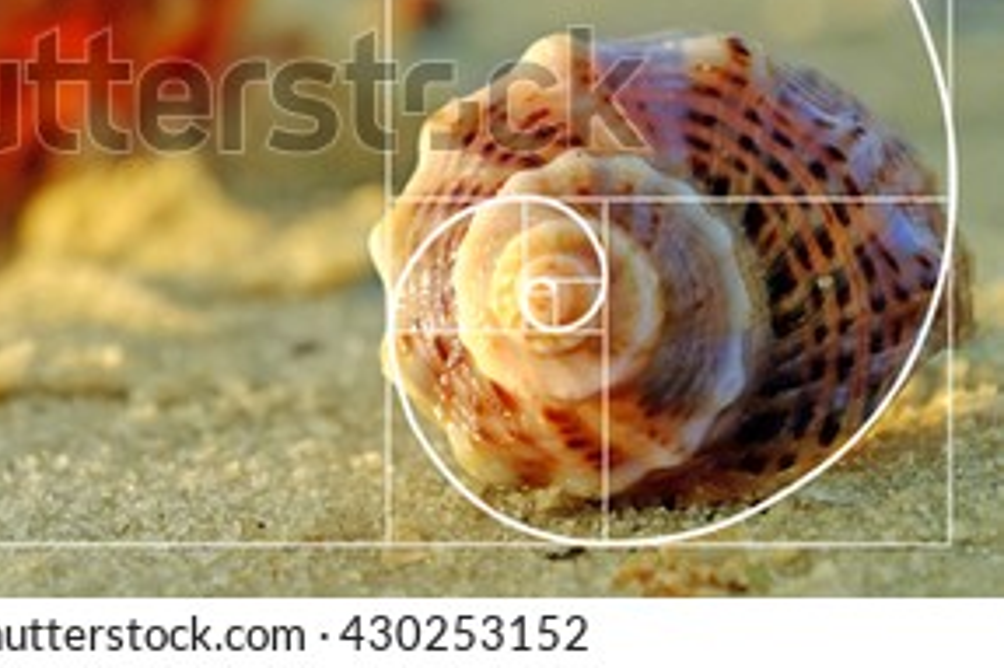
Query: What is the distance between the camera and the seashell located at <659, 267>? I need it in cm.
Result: around 26.4 centimeters
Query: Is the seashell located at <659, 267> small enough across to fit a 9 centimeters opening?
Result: yes
